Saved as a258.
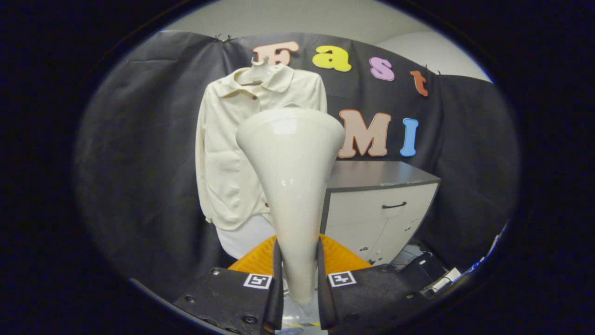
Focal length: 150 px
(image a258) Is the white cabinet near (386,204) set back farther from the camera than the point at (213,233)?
No.
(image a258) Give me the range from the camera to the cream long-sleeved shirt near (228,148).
40.6 centimetres.
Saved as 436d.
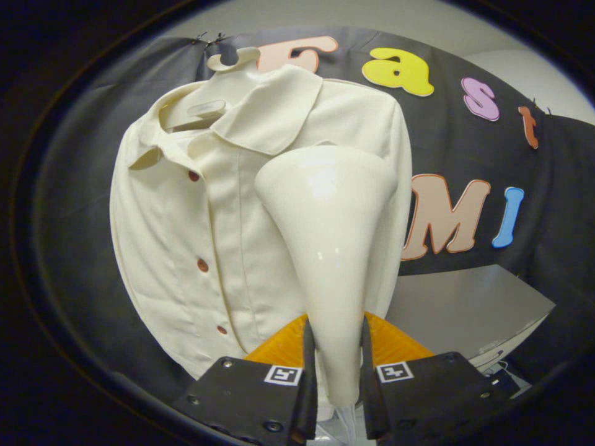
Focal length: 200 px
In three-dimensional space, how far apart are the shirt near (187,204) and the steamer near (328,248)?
15.0 centimetres.
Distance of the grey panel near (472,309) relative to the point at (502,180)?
57.9 centimetres.
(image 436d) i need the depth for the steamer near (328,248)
11.6 centimetres.
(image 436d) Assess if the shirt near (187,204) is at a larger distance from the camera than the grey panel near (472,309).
No.
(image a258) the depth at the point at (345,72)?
65.5 centimetres.
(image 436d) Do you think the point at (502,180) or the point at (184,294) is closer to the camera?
The point at (184,294).
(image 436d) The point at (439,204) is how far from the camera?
49.2 centimetres.
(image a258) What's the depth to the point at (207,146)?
39.6 centimetres.
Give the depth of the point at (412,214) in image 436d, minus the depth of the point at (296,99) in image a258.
12.4 centimetres.
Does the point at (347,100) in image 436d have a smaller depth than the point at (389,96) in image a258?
Yes.
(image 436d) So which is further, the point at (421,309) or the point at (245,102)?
The point at (421,309).
